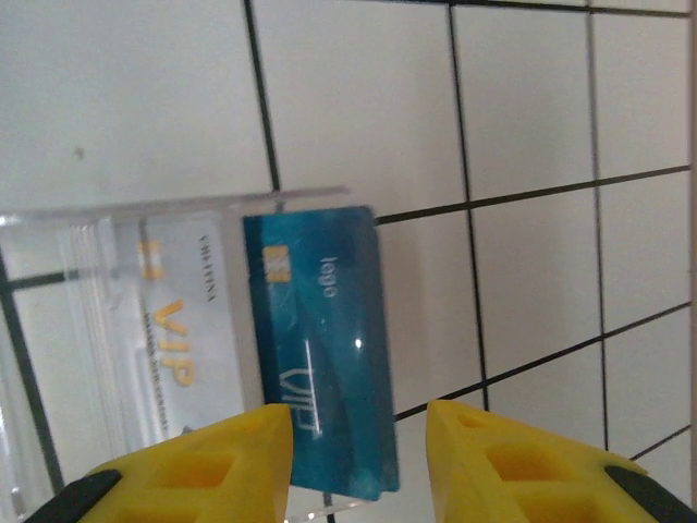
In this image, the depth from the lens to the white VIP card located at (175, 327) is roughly 5.0 inches.
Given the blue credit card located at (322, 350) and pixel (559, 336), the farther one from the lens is pixel (559, 336).
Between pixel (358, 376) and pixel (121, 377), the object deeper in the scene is pixel (121, 377).
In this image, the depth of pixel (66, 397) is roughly 6.1 inches.
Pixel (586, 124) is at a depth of 10.0 inches.
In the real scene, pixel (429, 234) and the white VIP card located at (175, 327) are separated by 5.2 inches, point to point.
